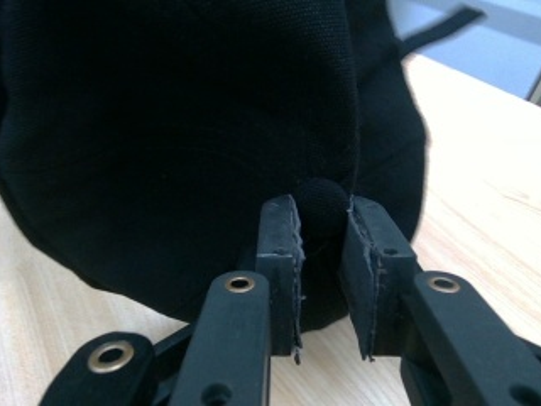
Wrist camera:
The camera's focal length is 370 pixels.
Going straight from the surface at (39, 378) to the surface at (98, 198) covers 128 mm.
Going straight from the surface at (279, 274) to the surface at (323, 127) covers 47 mm.
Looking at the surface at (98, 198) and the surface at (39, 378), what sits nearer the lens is the surface at (98, 198).
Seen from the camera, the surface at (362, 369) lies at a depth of 195 mm.
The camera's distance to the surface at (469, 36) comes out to 1270 mm.
